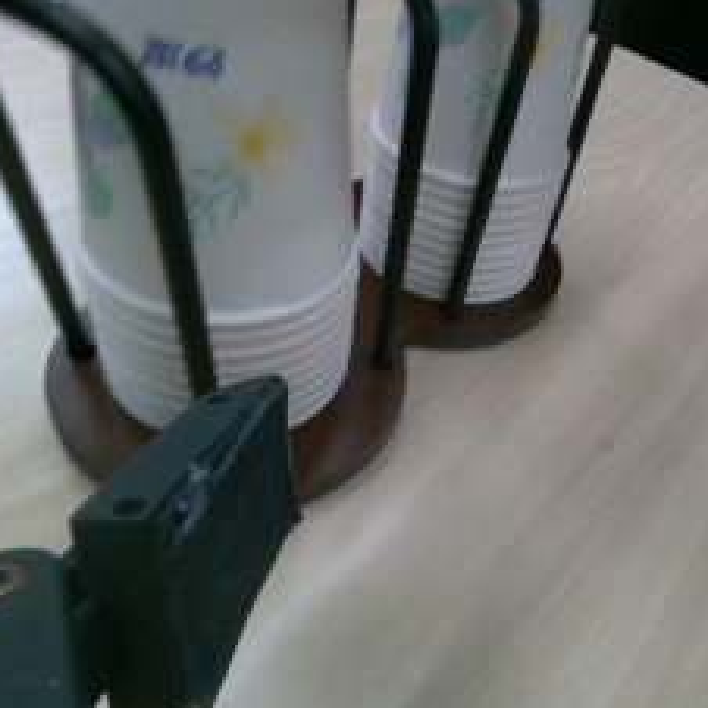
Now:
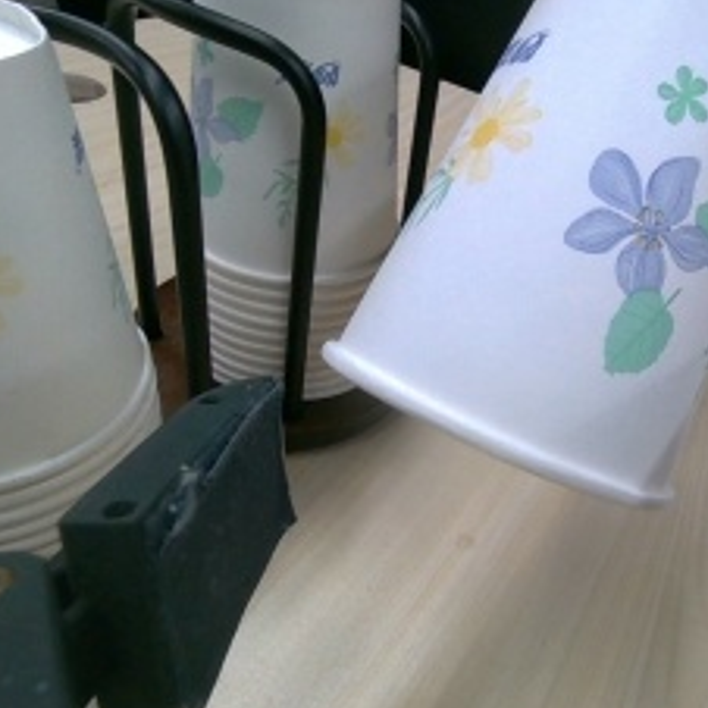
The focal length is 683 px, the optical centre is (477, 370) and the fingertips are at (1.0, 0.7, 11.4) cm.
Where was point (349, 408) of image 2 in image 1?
[511, 312]
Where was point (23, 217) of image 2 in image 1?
[310, 82]
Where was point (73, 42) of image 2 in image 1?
out of view
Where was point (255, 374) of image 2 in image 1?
[425, 275]
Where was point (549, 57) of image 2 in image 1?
out of view
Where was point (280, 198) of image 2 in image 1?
[477, 104]
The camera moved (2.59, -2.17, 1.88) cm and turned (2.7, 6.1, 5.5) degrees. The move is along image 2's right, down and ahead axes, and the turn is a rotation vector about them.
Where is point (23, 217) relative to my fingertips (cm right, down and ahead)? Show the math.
Match in image 1: (310, 82)
Lens distortion: small
Corrected for the turn = (310, 82) rotated by (-2.7, -6.1, -5.5) degrees = (208, 131)
Disparity in x = 208 - 23 = 185 px
Pixels from centre = 208 - 477 = -269 px
Depth = (focal length * move right - pixels from centre * move ahead) / disparity = (683 * 2.59 - (-269) * 1.88) / 185 = (1768.97 - (-505.72)) / 185 = 2274.69 / 185 = 12.3 cm
Right of the camera = (x - centre x) * depth / focal length = (23 - 477) * 12.3 / 683 = -8.2 cm
Down from the camera = (y - centre y) * depth / focal length = (217 - 370) * 12.3 / 683 = -2.8 cm
Offset = (right, down, depth) - fingertips = (-8.2, -2.8, 12.3) - (1.0, 0.7, 11.4) = (-9.2, -3.5, 0.9) cm
Would the fingertips close on that exact spot? no
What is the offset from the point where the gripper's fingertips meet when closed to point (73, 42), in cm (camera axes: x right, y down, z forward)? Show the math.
Match in image 1: out of view, so can't triangulate
Depth by eye ≈ 14.4 cm
Right of the camera = (x - centre x) * depth / focal length = (73 - 477) * 14.4 / 683 = -8.5 cm
Down from the camera = (y - centre y) * depth / focal length = (42 - 370) * 14.4 / 683 = -6.9 cm
Offset = (right, down, depth) - fingertips = (-8.5, -6.9, 14.4) - (1.0, 0.7, 11.4) = (-9.5, -7.6, 3.0) cm
Would the fingertips close on that exact spot? no
